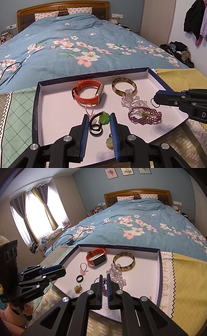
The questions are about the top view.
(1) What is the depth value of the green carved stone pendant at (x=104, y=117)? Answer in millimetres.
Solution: The green carved stone pendant at (x=104, y=117) sits about 122 millimetres away.
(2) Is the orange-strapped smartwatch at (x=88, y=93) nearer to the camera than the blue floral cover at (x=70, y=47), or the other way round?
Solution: The orange-strapped smartwatch, it seems.
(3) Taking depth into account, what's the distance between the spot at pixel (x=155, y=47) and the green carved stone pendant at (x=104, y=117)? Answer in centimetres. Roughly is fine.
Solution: Around 100 centimetres, point to point.
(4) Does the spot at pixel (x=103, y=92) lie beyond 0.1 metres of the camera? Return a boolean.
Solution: true
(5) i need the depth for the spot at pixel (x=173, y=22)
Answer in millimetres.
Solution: I'd estimate 1468 millimetres.
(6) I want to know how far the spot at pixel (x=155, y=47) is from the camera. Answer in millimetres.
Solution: About 915 millimetres from the camera.
